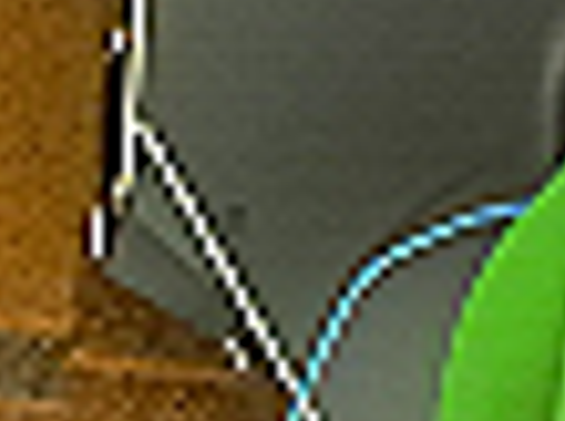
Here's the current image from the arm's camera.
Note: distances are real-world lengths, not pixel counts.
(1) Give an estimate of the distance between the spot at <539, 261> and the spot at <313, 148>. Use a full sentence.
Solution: The spot at <539, 261> and the spot at <313, 148> are 26.6 cm apart.
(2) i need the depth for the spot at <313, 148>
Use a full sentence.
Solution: Relative to the camera, the spot at <313, 148> sits at a depth of 40.6 cm.
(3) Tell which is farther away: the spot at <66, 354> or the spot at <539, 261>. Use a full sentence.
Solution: Depth comparison of the spot at <66, 354> and the spot at <539, 261>: the farther is the spot at <66, 354>.
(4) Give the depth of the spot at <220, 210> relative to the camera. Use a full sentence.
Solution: The depth of the spot at <220, 210> is 39.4 cm.
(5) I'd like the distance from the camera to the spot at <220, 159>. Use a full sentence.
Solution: The image puts the spot at <220, 159> at a depth of 39.9 cm.
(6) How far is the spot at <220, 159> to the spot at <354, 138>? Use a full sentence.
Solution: The spot at <220, 159> and the spot at <354, 138> are 6.0 cm apart.
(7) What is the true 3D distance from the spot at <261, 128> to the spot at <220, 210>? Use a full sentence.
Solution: The spot at <261, 128> and the spot at <220, 210> are 4.0 cm apart.
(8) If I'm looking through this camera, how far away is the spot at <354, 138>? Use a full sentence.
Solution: From the lens, the spot at <354, 138> is about 40.9 cm away.
